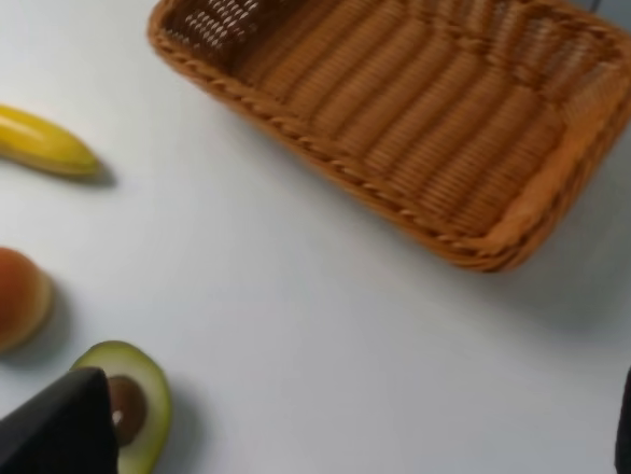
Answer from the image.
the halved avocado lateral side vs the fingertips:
left
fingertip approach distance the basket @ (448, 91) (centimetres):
37.3
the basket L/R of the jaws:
right
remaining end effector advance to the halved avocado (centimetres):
22.4
